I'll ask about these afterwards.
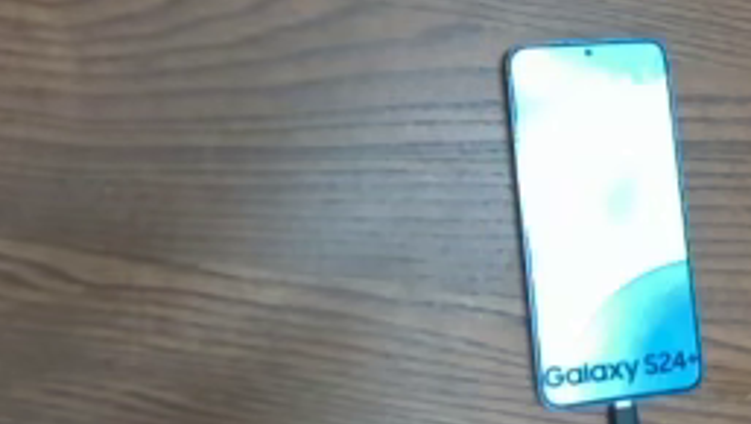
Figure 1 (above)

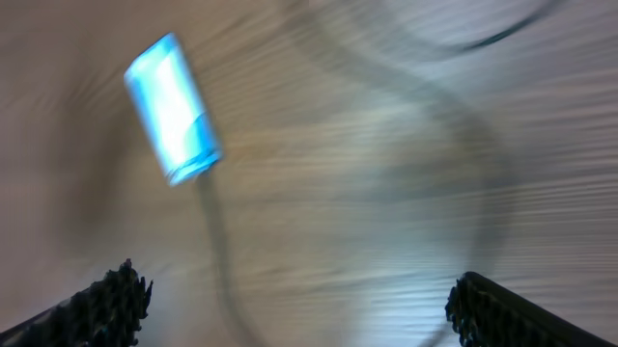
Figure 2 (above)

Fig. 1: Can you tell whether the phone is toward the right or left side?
Right

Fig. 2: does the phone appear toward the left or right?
Left

